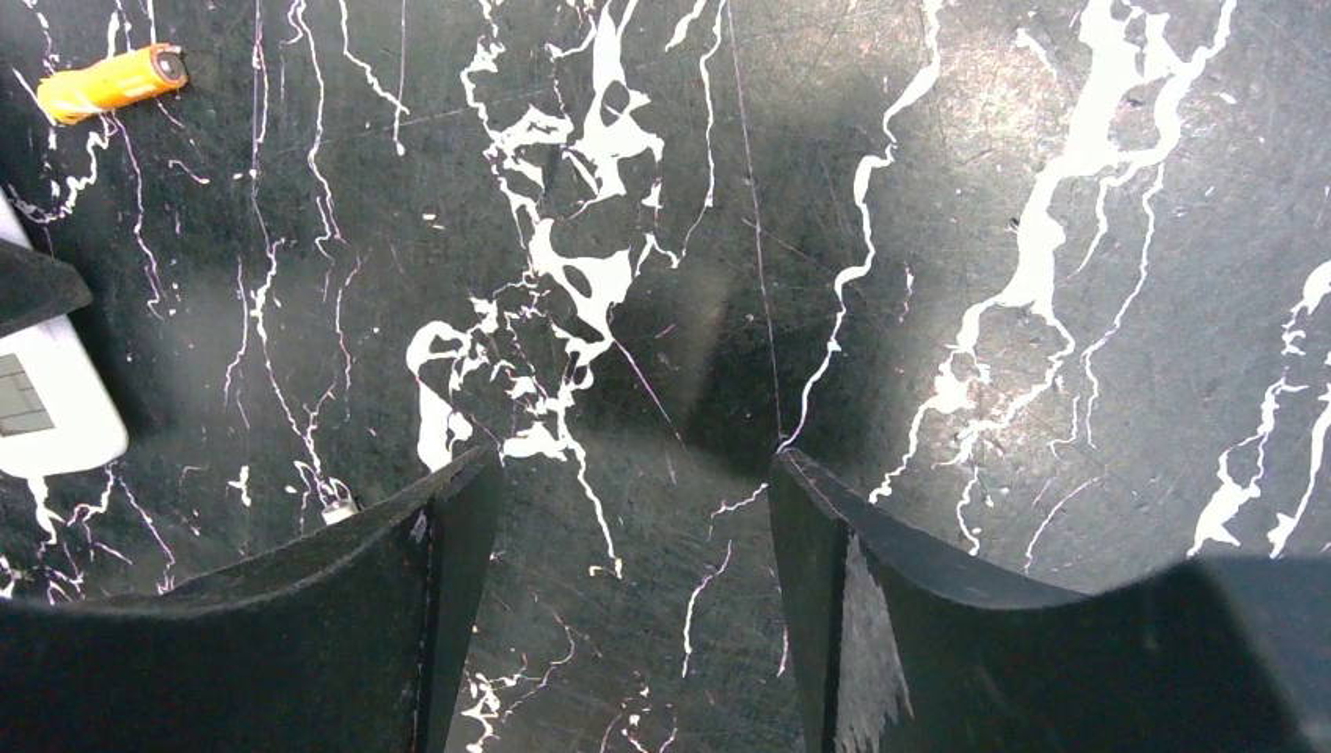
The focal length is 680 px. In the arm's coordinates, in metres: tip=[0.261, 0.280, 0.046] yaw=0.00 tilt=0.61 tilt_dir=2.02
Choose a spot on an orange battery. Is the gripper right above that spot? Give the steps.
Orange battery: at (140, 74)
Where the gripper would land: (670, 412)
Error right in the picture: about -0.135 m
Error up in the picture: about 0.084 m
Picture right, in the arm's axes = (cos(yaw), sin(yaw)) = (cos(0.00), sin(0.00)) = (1.000, 0.000)
Picture up, in the arm's axes = (-sin(yaw), cos(yaw)) = (0.000, 1.000)
Move = error right * picture right + error up * picture up = -0.135 * (1.000, 0.000) + 0.084 * (0.000, 1.000) = (-0.135, 0.084) m
Goal = tip + move = (0.261, 0.280) + (-0.135, 0.084) = (0.126, 0.364) m
Length of the move = sqrt((-0.135)^2 + 0.084^2) = 0.159 m
Lined up (within 0.02 m)? 0.159 >= 0.02, so no
